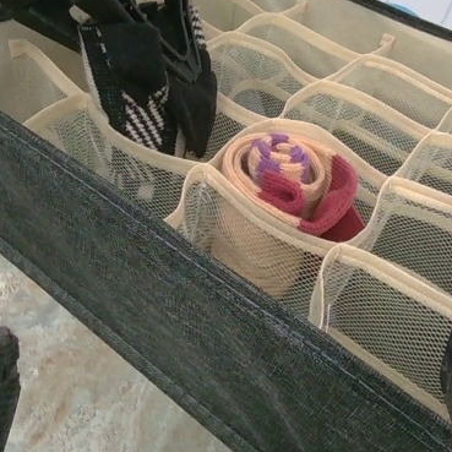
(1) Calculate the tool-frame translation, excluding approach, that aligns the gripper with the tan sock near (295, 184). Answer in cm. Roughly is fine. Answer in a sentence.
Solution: To line the gripper up with the tan sock near (295, 184) in its own frame, it should move 3 centimetres to the right and 2 centimetres down.
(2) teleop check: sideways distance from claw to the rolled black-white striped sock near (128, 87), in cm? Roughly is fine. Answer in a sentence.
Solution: The lateral offset of the rolled black-white striped sock near (128, 87) from the gripper fingertips is 5 centimetres to the left.
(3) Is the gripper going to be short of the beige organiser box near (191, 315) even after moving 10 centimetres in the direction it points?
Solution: No
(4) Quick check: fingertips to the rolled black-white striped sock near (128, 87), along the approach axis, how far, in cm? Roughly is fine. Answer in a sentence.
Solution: The forward offset of the rolled black-white striped sock near (128, 87) from the gripper's fingertips along the gripper's axis is 15 centimetres.
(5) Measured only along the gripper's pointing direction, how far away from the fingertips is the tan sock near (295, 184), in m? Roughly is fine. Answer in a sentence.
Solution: Ignoring sideways offset, the tan sock near (295, 184) is ahead of the fingertips along the gripper's pointing direction by 0.12 metres.
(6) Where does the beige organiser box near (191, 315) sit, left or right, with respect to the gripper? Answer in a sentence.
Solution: With the gripper as reference, the beige organiser box near (191, 315) sits to the left.
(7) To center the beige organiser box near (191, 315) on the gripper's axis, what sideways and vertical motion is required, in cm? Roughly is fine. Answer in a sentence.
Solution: The alignment correction needed for the beige organiser box near (191, 315) in gripper coordinates is 1 centimetre to the left and 5 centimetres down.
